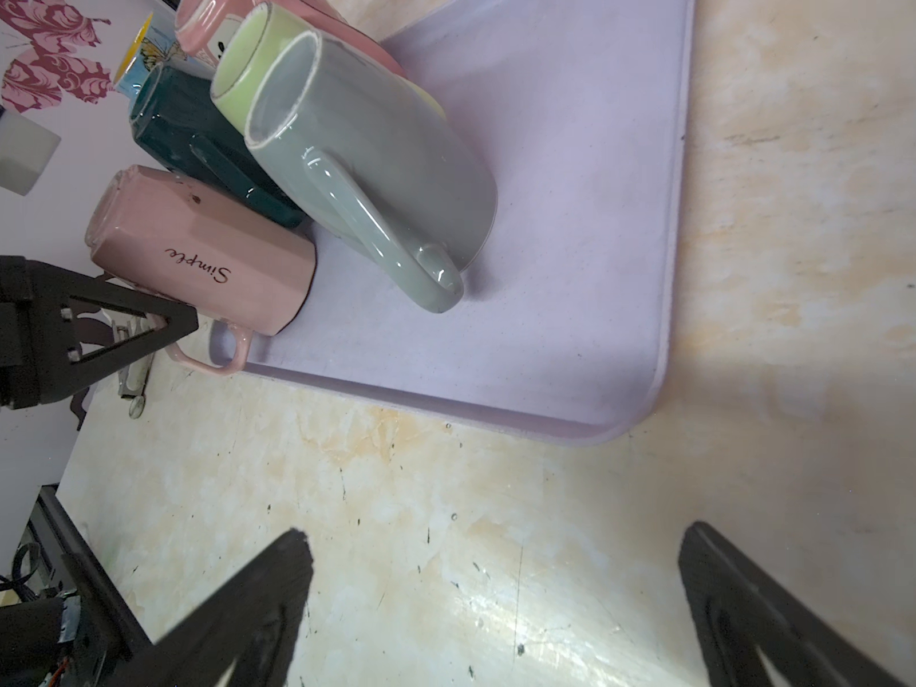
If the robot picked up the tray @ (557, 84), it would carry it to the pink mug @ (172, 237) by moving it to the left in the frame.
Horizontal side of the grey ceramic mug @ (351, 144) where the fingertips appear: right
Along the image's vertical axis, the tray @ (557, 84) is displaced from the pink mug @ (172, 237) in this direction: up.
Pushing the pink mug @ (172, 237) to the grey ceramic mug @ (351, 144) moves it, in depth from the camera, closer
